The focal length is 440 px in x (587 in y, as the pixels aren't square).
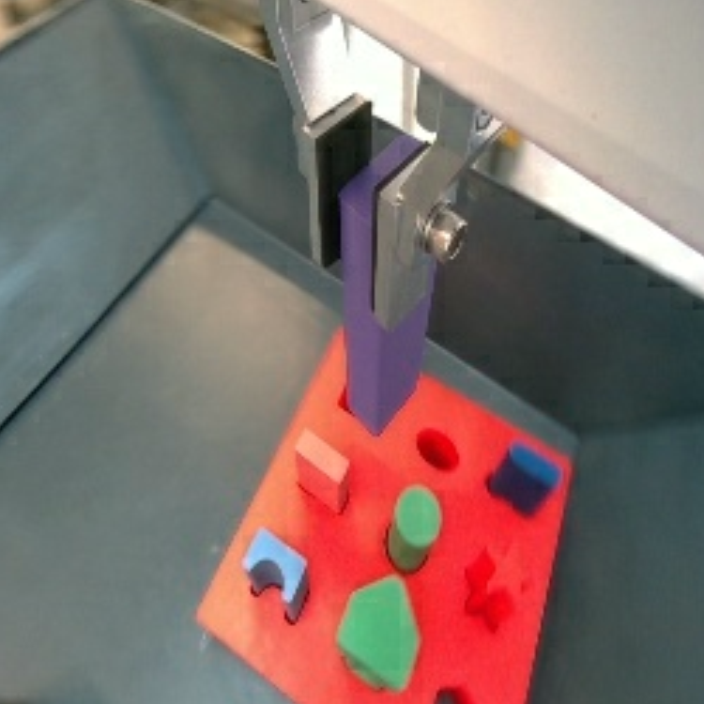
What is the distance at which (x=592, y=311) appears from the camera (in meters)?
0.390

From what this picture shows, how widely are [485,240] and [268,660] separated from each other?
1.064ft

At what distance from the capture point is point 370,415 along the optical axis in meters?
0.208

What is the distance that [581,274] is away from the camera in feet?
1.253

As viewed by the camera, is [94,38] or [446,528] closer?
[446,528]

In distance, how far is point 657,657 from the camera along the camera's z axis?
11.77 inches

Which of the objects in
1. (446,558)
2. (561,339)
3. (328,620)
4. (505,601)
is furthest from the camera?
(561,339)

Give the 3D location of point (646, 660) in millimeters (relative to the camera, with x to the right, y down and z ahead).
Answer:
(203, 160, 303)

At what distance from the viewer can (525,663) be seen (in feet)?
1.037

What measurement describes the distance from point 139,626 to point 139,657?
1.8cm

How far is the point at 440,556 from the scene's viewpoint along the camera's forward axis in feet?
1.136

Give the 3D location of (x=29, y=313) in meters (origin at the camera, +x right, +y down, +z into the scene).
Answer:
(-0.325, -0.029, 0.436)

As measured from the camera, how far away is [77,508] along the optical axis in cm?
39.9

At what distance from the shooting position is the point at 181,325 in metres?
0.488

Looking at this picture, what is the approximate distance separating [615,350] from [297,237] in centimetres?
34.5

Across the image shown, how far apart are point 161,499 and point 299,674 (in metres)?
0.184

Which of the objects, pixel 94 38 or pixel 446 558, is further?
pixel 94 38

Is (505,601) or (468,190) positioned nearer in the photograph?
(505,601)

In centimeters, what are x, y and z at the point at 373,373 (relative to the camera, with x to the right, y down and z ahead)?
(0.9, 0.7, 18.7)

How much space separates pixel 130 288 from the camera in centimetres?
50.6

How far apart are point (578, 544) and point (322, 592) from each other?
0.759 feet

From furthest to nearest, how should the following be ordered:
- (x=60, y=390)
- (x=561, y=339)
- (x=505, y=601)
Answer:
(x=60, y=390) → (x=561, y=339) → (x=505, y=601)

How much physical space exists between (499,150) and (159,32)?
37.6 centimetres
